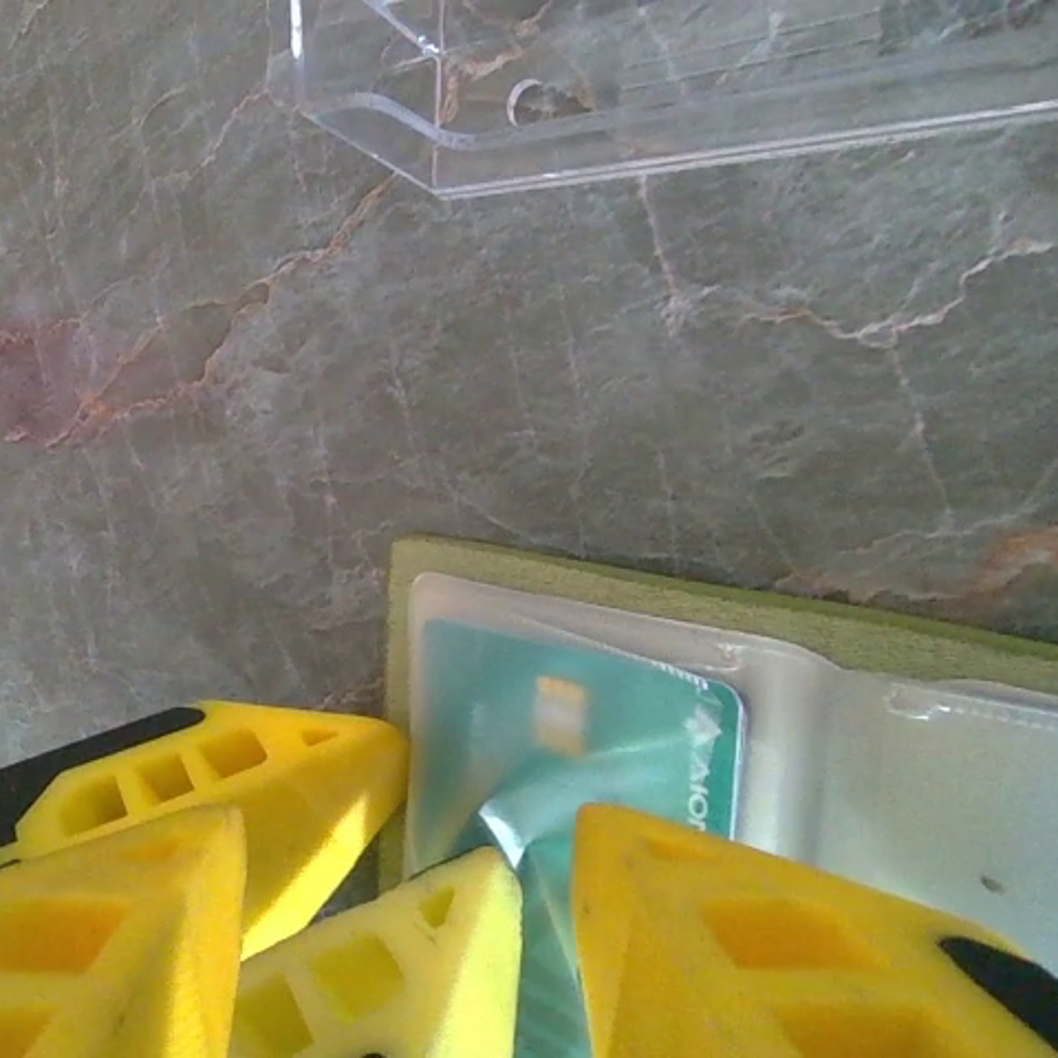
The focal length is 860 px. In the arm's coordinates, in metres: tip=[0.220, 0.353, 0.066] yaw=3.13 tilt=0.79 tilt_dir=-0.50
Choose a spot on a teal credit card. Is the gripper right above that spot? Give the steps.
Teal credit card: at (534, 728)
Going straight down, the gripper lands at: (593, 747)
Offset right in the picture ≈ -0.011 m
Offset up in the picture ≈ 0.001 m
Picture right, in the arm's axes = (cos(yaw), sin(yaw)) = (cos(3.13), sin(3.13)) = (-1.000, 0.012)
Picture up, in the arm's axes = (-sin(yaw), cos(yaw)) = (-0.012, -1.000)
Move = offset right * picture right + offset up * picture up = -0.011 * (-1.000, 0.012) + 0.001 * (-0.012, -1.000) = (0.011, -0.001) m
New position = tip + move = (0.220, 0.353) + (0.011, -0.001) = (0.231, 0.352) m
Distance to move = sqrt(0.011^2 + (-0.001)^2) = 0.011 m
Lined up (within 0.02 m)? 0.011 < 0.02, so yes
